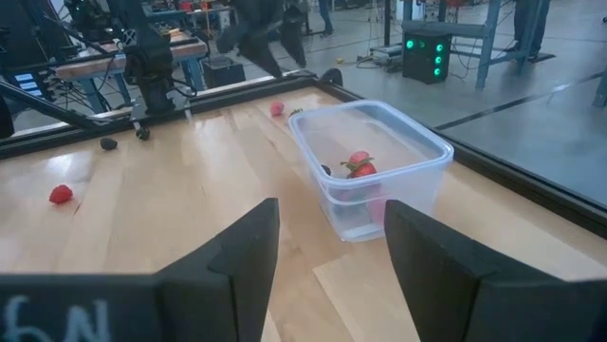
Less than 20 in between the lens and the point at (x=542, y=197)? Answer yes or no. Yes.
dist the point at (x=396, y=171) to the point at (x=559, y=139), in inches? Looks like 98.8 in.
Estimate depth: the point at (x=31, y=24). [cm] I'd say 175.7 cm.
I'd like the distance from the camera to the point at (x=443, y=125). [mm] Maybe 2451 mm.
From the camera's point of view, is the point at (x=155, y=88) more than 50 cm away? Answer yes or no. Yes.
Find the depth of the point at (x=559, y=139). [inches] Somewhere near 82.5 in.
